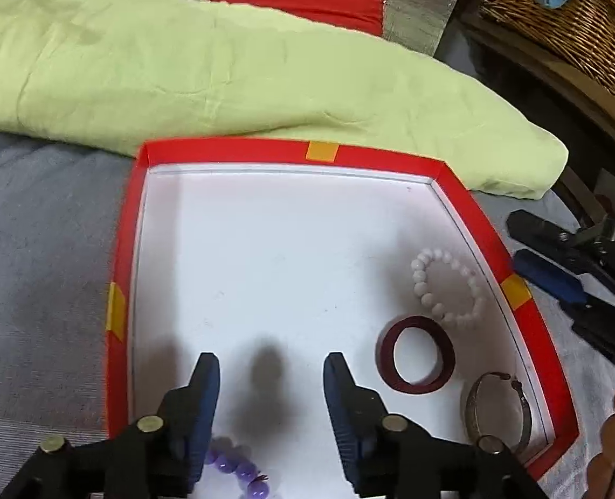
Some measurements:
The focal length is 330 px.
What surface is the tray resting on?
It is resting on a surface covered with grey fabric.
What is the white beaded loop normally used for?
It is normally worn around the wrist as a bracelet.
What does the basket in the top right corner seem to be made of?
It seems to be made of woven wicker.
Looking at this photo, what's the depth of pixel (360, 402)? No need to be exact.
87 millimetres
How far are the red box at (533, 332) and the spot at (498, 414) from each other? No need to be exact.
71 millimetres
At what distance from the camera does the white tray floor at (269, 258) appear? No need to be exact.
195 millimetres
